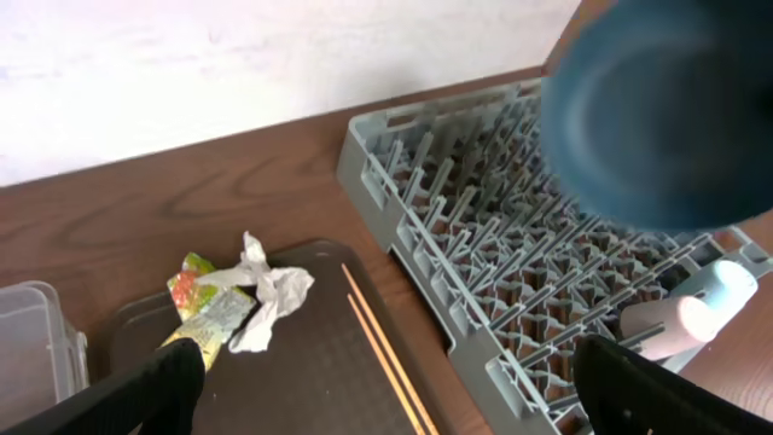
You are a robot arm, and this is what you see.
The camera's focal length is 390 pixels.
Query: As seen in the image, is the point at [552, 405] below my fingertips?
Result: Yep.
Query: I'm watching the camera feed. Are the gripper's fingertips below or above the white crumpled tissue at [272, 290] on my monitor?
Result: The gripper's fingertips appear below the white crumpled tissue at [272, 290] in the image.
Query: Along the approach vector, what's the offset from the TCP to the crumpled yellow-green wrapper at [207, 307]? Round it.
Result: Roughly 27 centimetres ahead of the tips.
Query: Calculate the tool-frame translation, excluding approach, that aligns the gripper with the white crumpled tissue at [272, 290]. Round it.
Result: Move 12 centimetres left and 17 centimetres down.
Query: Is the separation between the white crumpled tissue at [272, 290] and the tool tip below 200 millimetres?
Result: Nope.
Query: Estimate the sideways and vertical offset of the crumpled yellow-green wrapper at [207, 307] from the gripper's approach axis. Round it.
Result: You'd move 20 centimetres left and 20 centimetres down.
